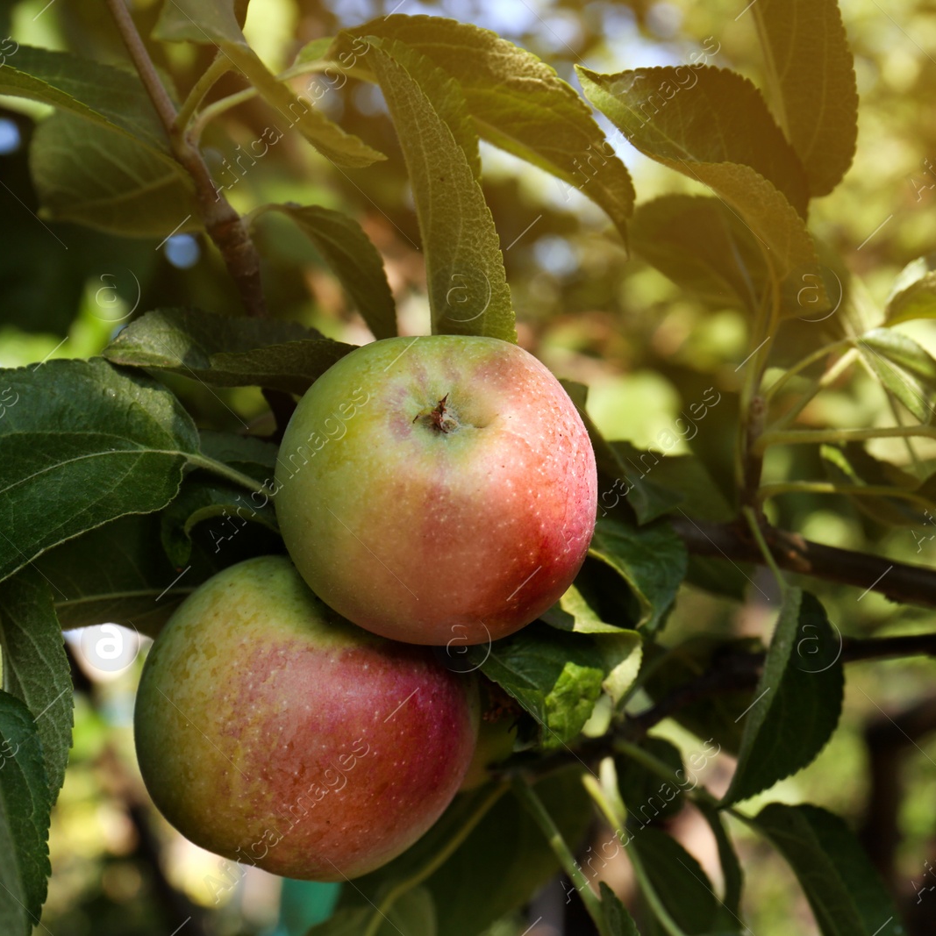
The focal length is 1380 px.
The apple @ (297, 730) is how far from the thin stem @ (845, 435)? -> Approx. 15 cm.
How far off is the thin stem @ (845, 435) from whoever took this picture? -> Approx. 34 cm.
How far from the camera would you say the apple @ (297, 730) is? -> Approx. 27 cm.
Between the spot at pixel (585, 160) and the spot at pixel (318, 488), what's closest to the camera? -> The spot at pixel (318, 488).
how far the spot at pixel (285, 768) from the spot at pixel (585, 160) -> Approx. 15 cm.
